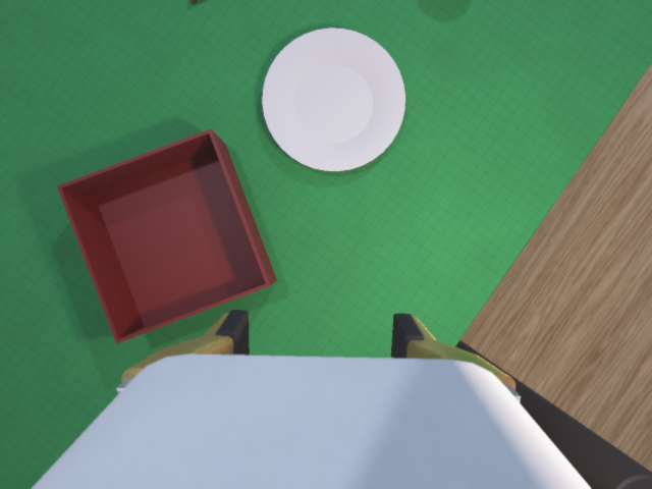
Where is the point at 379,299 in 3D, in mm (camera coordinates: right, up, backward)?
(68, -69, -457)

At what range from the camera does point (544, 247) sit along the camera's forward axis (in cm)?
118.7

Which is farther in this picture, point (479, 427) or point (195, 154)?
point (195, 154)

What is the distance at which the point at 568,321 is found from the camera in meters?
1.188

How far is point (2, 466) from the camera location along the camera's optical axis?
0.452 m

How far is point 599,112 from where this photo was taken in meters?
0.460

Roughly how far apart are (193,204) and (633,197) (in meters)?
1.396

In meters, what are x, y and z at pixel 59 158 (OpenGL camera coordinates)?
(-0.334, 0.108, -0.452)

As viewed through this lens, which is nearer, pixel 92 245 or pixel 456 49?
pixel 92 245

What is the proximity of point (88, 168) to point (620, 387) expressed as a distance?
157.5 cm

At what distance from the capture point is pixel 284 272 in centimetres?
45.6

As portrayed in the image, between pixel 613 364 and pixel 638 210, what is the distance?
514mm

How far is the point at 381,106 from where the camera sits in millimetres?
448

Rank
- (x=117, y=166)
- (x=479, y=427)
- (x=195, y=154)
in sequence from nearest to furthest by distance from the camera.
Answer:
(x=479, y=427) → (x=117, y=166) → (x=195, y=154)

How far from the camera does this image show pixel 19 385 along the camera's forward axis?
1.483 ft

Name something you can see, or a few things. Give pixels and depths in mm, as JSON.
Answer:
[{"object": "plate", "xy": [333, 99], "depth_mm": 452}, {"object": "bin", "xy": [167, 234], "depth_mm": 451}]

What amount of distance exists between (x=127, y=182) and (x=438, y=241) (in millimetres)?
397

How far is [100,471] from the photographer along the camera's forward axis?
5.2cm
